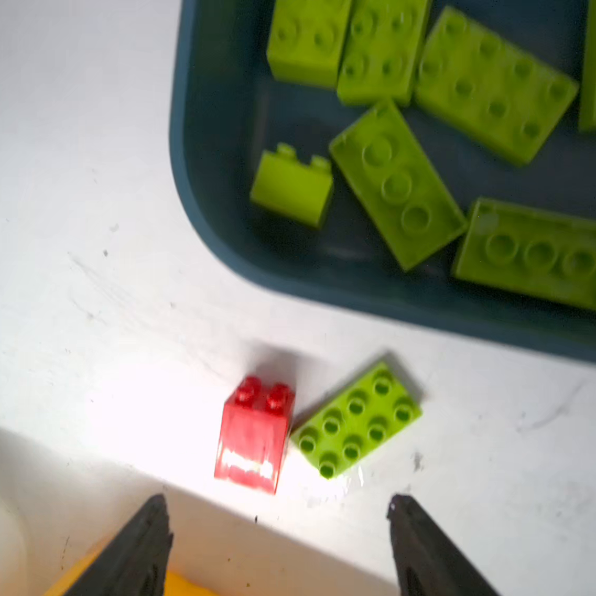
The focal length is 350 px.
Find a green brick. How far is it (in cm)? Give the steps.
Position in the image: (488, 88)
Edges: (424, 50), (553, 128)
Apparent size = √((553 − 424)² + (128 − 50)²) = 151 px
Actual size ≈ 6.2 cm
Distance = focal length × actual size ÷ apparent size = 350 × 6.2 ÷ 151 = 14.4 cm
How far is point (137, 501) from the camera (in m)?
0.223
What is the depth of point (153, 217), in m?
0.195
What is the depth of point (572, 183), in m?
0.158
